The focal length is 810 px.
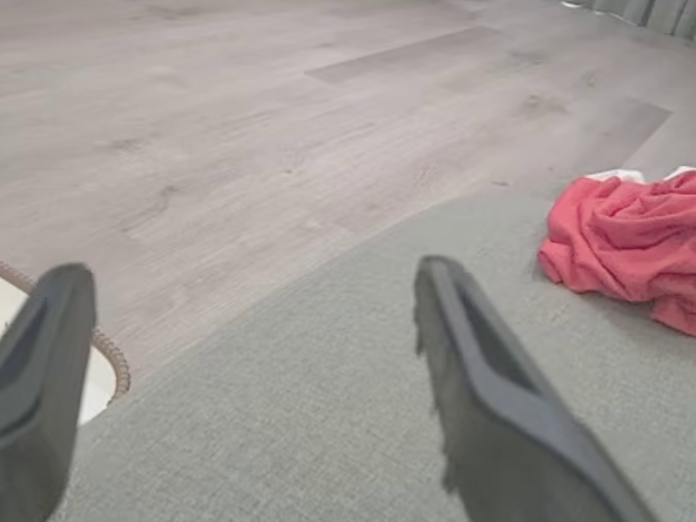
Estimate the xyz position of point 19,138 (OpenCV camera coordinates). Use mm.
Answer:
(-543, -201, 1282)

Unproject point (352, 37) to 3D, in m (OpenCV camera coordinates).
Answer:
(0.012, -0.651, 2.347)

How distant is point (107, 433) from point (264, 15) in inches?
86.09

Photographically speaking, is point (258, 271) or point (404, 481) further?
point (258, 271)

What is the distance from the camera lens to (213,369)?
372 mm

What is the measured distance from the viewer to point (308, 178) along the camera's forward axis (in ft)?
4.669

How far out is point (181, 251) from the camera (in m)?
1.114

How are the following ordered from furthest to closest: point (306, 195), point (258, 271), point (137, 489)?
1. point (306, 195)
2. point (258, 271)
3. point (137, 489)

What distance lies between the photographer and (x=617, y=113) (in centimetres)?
228.7

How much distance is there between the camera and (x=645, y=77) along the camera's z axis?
2795mm

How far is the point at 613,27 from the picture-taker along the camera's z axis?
356.2 centimetres

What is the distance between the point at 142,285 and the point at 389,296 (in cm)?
65.2

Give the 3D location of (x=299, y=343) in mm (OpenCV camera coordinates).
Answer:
(-24, 40, 396)

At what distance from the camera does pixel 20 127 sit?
4.319 ft

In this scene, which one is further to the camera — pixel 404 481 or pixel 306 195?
pixel 306 195

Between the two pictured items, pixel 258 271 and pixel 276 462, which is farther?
pixel 258 271

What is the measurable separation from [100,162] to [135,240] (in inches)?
9.42

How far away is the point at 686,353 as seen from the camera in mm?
439

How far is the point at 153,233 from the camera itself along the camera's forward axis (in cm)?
114.1

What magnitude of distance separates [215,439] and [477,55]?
2.336m

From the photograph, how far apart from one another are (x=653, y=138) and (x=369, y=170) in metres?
0.983

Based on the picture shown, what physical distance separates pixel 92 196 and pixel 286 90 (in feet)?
2.416

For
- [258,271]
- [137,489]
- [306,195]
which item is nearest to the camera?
[137,489]
